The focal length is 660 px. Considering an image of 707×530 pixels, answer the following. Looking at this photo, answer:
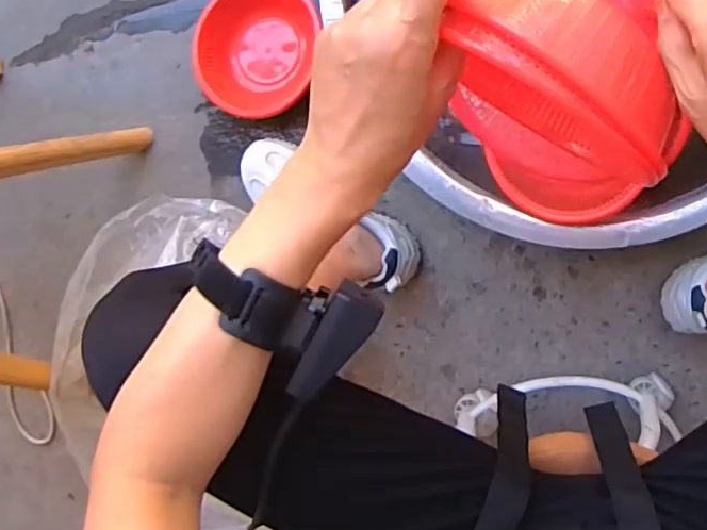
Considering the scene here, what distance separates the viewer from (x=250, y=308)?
0.330 metres

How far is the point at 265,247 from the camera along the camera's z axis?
1.090 feet

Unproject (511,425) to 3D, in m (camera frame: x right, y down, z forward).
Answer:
(0.140, 0.152, 0.585)

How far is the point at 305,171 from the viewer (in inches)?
13.31

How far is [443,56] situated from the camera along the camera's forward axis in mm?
315

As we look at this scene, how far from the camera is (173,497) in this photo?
330 mm

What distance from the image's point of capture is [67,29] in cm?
89.4

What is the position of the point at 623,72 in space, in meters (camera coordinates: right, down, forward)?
(0.129, -0.092, 0.287)

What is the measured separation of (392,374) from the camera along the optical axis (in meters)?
0.838

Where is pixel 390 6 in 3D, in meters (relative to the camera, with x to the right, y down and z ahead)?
(0.015, -0.122, 0.294)

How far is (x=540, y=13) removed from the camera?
28.9 centimetres

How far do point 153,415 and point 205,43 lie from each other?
1.946 ft

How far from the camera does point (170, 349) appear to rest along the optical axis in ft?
1.109
